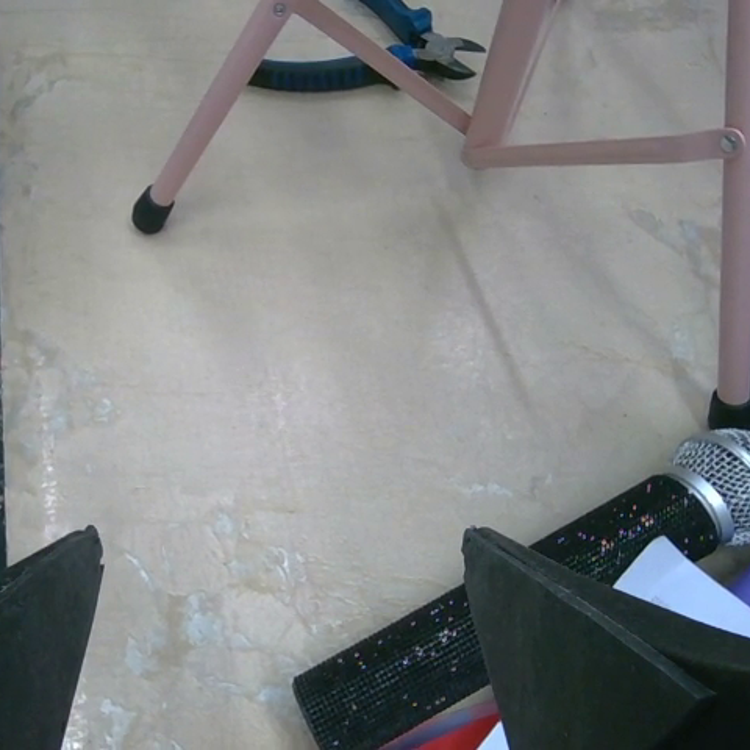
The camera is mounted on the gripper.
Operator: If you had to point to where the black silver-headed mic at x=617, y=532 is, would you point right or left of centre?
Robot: Right.
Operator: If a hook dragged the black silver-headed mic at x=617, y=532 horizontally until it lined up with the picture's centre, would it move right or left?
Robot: Left.
